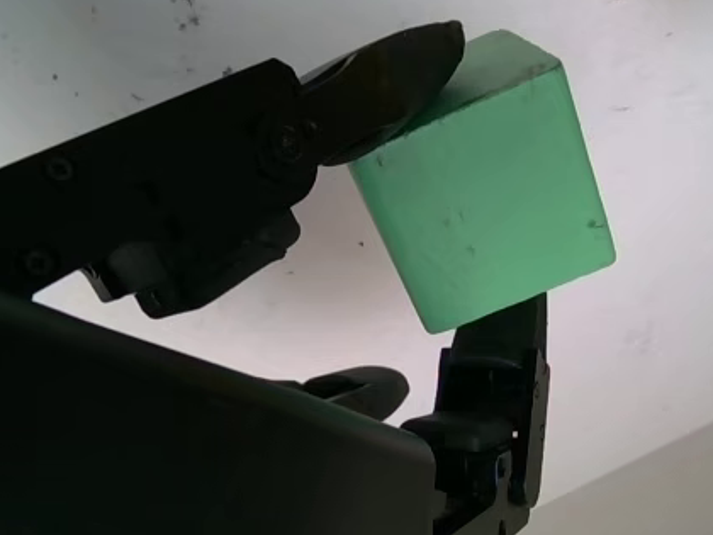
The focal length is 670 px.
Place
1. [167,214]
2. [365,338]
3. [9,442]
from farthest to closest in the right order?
[365,338] > [167,214] > [9,442]

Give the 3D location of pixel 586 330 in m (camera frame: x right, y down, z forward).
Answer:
(0.142, 0.039, 0.407)

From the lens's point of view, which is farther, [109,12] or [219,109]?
[109,12]

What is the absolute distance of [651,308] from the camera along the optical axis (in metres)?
0.416

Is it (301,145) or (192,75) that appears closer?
(301,145)

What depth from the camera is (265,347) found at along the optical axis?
31.8 centimetres

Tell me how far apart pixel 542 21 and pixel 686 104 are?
0.331 feet

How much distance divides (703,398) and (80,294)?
0.511 m

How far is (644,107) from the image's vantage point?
0.288 meters

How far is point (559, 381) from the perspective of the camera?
438mm

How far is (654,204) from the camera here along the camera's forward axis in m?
0.340

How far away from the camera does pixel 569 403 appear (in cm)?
46.6

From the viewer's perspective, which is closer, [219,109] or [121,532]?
[121,532]

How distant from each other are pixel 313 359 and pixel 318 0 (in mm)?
184

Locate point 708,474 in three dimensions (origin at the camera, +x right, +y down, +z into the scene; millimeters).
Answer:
(343, 201, 631)

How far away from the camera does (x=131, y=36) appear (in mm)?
195

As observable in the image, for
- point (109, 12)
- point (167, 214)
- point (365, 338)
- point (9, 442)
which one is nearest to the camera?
point (9, 442)

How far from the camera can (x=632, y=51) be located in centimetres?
26.3

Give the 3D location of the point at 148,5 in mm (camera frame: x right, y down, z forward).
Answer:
(-59, -74, 191)

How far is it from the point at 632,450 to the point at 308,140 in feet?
1.880

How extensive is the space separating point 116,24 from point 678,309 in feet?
1.243

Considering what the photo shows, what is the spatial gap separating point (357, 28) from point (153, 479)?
184 mm

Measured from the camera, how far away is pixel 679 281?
0.403m
